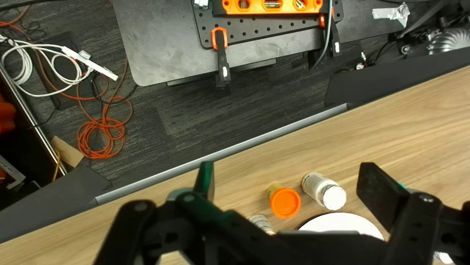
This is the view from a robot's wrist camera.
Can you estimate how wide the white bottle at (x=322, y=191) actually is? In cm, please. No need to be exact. 4
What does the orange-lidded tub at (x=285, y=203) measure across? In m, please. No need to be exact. 0.05
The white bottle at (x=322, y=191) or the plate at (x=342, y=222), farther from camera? plate
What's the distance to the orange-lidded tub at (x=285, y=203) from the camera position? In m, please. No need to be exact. 0.45
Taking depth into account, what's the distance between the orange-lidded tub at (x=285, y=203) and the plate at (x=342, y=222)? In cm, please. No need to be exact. 13
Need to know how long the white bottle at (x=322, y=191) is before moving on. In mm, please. 88
